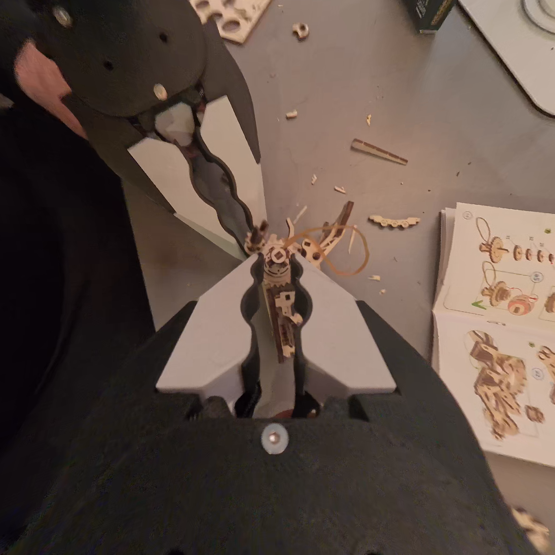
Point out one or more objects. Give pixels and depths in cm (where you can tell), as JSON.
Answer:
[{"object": "dark box", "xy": [432, 15], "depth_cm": 22.1}, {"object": "punched-out plywood sheet", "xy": [231, 18], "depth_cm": 26.0}, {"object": "thin tan rubber band", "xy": [345, 252]}]

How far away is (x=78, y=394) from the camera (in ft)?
0.64

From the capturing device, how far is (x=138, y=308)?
8.08 inches

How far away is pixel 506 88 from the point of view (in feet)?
0.72

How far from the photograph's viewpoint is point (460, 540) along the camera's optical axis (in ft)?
0.12

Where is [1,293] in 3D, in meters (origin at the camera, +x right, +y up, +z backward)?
(-0.202, -0.012, -0.170)

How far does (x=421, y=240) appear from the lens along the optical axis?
0.20 metres

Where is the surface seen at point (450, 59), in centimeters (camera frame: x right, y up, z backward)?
(17.2, 21.6, -23.1)

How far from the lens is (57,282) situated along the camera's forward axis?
8.24 inches

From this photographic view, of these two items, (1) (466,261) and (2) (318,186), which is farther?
(2) (318,186)

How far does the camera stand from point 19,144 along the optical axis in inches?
9.34

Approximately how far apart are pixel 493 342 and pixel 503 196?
4.95 inches

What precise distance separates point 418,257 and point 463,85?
182mm

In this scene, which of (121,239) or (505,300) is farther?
(121,239)

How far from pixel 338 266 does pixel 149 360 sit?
0.527 ft

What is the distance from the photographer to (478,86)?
223 mm

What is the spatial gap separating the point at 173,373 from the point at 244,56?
0.33 m

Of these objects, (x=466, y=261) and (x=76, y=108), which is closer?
(x=76, y=108)
